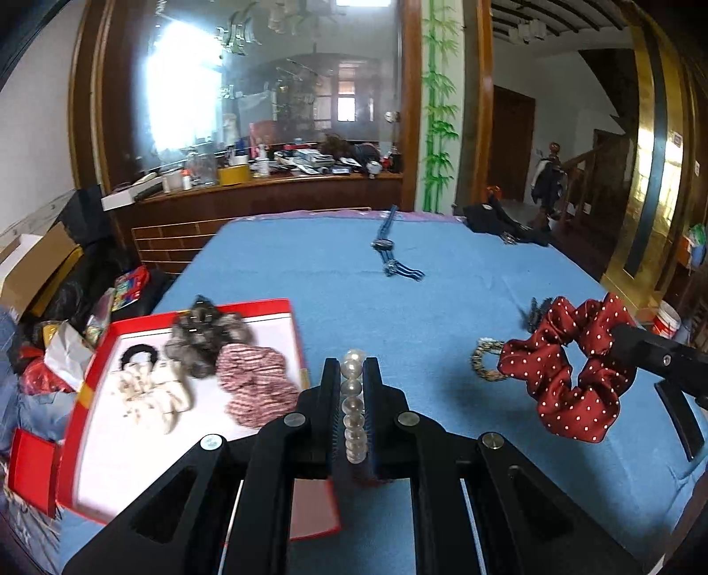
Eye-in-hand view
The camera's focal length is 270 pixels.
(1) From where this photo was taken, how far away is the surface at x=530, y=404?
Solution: 23.2 centimeters.
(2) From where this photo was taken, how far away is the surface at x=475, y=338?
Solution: 32.2 centimeters.
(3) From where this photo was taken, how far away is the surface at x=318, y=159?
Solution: 78.9 centimeters.
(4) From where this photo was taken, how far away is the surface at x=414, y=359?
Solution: 29.6 centimeters.
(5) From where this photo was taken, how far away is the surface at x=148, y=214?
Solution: 80.1 centimeters.
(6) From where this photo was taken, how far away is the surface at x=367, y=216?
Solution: 68.0 centimeters.
